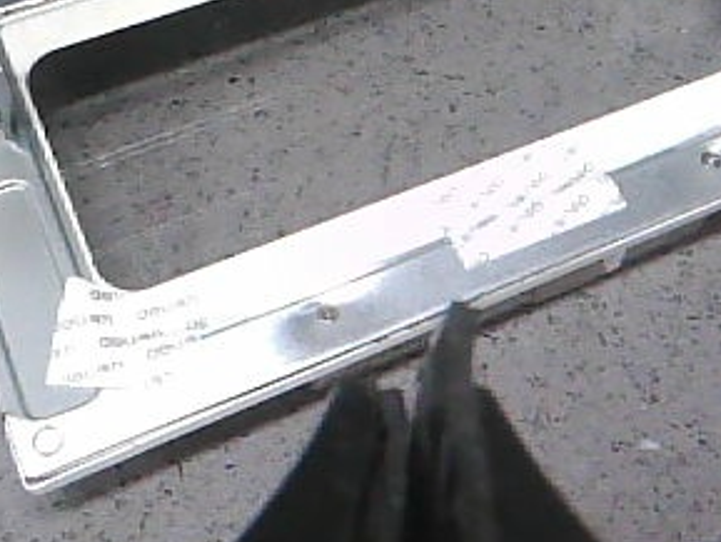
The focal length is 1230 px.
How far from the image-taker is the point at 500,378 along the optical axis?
348mm

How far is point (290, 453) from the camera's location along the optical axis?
341 millimetres

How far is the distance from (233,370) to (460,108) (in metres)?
0.131

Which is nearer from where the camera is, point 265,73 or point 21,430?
point 21,430

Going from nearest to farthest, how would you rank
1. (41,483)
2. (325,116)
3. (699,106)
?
1. (41,483)
2. (699,106)
3. (325,116)

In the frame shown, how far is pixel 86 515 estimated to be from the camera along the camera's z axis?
1.095ft

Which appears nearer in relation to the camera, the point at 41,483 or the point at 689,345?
the point at 41,483

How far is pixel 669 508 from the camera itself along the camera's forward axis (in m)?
0.326

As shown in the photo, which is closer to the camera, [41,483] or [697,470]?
[41,483]

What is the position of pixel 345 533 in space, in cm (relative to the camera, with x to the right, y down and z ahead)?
(-0.1, 2.0, 9.5)

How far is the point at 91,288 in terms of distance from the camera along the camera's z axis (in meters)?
0.323

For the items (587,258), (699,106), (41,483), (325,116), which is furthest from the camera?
(325,116)

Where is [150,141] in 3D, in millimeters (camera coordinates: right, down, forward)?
(-67, -41, 394)

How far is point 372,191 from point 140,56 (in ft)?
0.311

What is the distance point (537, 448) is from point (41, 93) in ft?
0.643

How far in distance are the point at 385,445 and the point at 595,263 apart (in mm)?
241

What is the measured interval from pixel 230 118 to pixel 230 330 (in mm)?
102

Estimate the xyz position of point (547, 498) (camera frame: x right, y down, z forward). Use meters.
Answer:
(0.016, 0.019, 0.103)

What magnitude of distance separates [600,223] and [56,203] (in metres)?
0.148

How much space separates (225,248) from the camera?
373 mm

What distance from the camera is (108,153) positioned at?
393 mm

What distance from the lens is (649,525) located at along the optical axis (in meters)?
0.323

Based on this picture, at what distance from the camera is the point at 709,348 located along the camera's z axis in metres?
0.349
